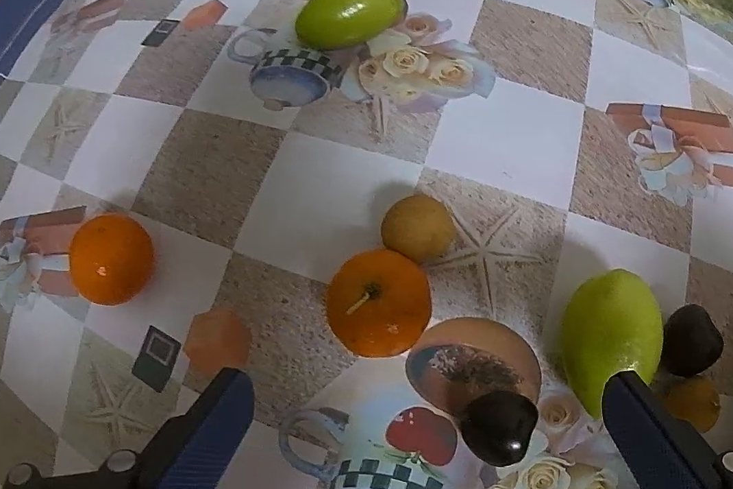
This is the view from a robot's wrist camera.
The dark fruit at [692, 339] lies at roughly 14 cm from the camera.
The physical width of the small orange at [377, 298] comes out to 4 cm.
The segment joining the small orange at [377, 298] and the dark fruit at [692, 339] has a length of 12 cm.
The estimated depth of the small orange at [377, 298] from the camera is 13 cm.
